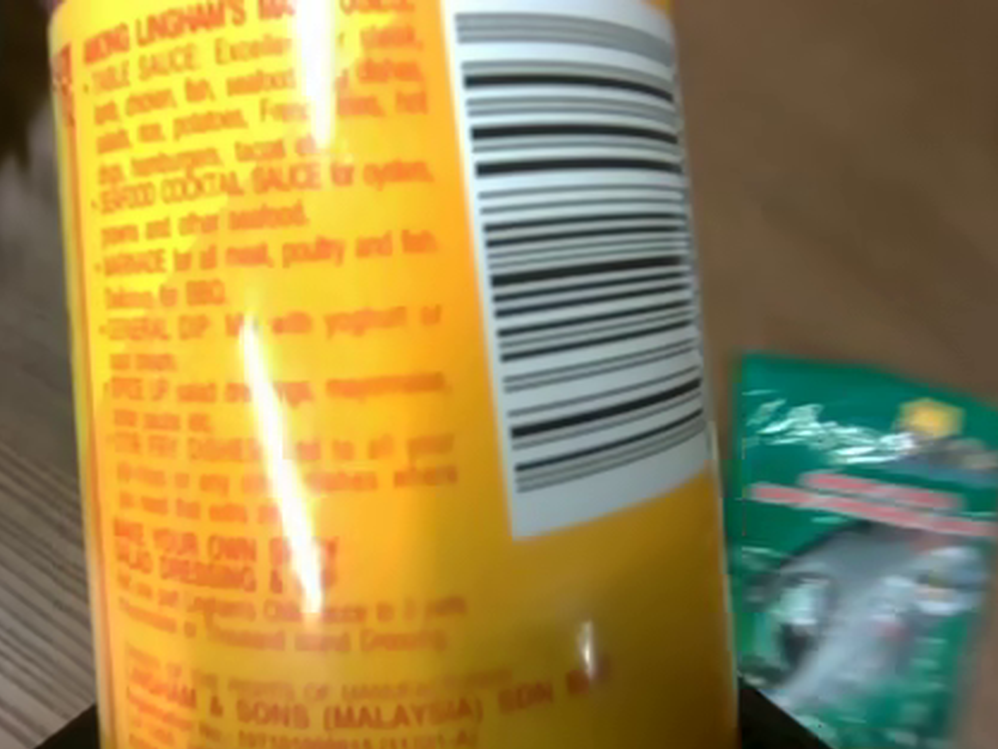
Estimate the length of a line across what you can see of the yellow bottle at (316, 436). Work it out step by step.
Real size ≈ 5.4 cm
Opposite edges: (82, 453), (707, 408)
Size in the image = √((707 - 82)² + (453 - 408)²) = 627 px
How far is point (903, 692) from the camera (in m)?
0.350
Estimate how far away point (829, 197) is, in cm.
35.8
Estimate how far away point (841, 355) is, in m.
0.360
